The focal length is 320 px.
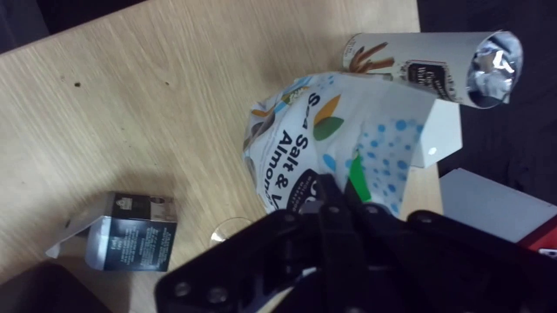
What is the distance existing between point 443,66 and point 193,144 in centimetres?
29.7

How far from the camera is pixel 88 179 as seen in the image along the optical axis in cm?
38.1

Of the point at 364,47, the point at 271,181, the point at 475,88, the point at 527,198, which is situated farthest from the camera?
the point at 527,198

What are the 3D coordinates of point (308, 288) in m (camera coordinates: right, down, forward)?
(0.008, 0.036, 0.088)

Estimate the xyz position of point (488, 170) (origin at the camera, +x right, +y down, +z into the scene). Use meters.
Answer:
(1.321, 0.079, 2.018)

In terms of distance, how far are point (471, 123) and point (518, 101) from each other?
37.9cm

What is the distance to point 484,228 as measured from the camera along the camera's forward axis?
1.47m

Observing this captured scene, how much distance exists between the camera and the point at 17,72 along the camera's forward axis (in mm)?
323

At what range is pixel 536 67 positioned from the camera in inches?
74.19

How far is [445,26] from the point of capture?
154.0 cm

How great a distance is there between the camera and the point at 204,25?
37.1 centimetres

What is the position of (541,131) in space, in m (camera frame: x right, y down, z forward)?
(1.712, -0.177, 2.091)

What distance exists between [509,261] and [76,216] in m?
0.43

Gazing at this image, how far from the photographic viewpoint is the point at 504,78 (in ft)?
0.95

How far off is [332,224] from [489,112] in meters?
2.14

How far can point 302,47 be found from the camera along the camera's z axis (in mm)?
422

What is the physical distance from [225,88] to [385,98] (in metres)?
0.28

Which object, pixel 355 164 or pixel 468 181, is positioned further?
pixel 468 181

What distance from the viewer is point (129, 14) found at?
0.34m

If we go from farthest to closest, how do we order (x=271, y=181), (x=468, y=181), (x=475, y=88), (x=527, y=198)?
(x=468, y=181)
(x=527, y=198)
(x=475, y=88)
(x=271, y=181)

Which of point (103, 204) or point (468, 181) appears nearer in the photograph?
point (103, 204)
